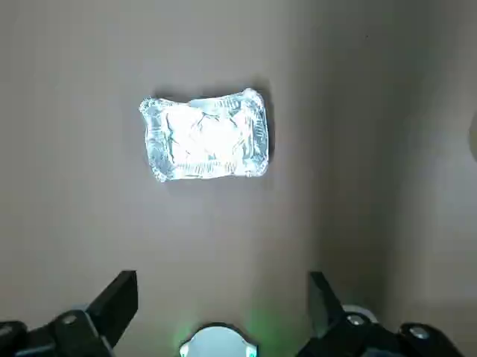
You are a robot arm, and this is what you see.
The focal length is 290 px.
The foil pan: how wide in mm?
146

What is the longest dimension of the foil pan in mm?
227

